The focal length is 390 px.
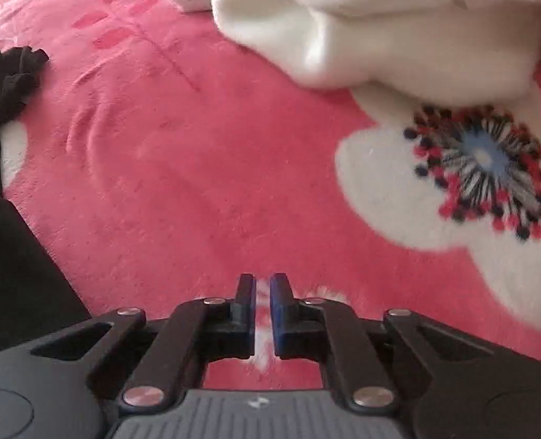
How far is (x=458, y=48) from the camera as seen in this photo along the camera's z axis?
0.227 meters

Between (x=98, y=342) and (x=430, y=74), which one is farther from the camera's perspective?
(x=430, y=74)

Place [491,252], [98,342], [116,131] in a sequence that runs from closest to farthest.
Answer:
1. [98,342]
2. [491,252]
3. [116,131]

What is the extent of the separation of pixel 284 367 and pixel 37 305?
0.160 m

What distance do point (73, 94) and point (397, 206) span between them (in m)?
0.319

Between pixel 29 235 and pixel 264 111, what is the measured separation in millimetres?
206

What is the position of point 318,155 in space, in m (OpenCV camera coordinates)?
(0.035, -0.047, 0.278)

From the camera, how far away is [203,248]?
0.245 metres

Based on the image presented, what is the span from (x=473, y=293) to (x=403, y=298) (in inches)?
1.85

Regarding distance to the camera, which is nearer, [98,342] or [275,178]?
[98,342]

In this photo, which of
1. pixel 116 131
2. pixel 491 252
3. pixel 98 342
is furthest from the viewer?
pixel 116 131

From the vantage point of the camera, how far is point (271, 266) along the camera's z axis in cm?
23.5

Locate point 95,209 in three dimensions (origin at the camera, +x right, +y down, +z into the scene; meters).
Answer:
(-0.129, -0.006, 0.266)

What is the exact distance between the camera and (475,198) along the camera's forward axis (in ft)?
0.802

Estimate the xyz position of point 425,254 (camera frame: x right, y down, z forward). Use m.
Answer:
(0.098, 0.023, 0.230)

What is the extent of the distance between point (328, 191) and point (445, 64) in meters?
0.123

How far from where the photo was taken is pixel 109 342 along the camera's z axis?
0.241 ft

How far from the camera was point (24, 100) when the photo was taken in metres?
0.334

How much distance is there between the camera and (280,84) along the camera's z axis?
31.7 cm

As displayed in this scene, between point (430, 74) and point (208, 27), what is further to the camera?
point (208, 27)

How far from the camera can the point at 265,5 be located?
12.13 inches

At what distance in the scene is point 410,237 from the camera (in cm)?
23.7

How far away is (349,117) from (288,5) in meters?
0.110
